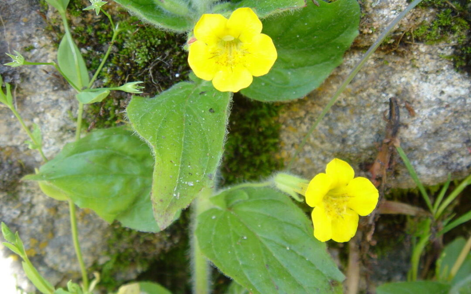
max dimension of the green leaf at pixel (182, 142) = 3 centimetres
width (the yellow flower at pixel (231, 50)) = 2 centimetres
the green leaf at pixel (182, 142) depth (from camera) = 12 centimetres
nearer the camera, the green stem at pixel (195, 250) or the yellow flower at pixel (231, 50) = the yellow flower
